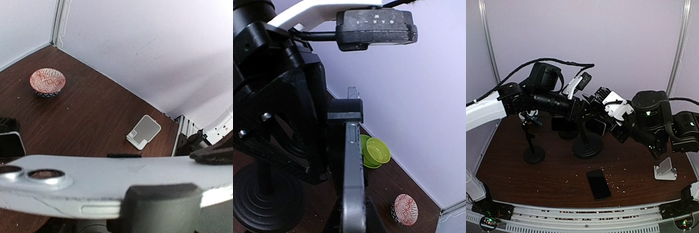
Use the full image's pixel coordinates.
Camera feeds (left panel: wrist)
Q: I need to point straight at the phone seen at 115,182. How much left/right, how much up/down (centimetres)? Count right and up as positive.
A: (0, 4)
Q: I need to point straight at the lenses seen at 47,174. How much left/right, how much up/down (centimetres)? Count right and up as positive.
A: (-3, 4)
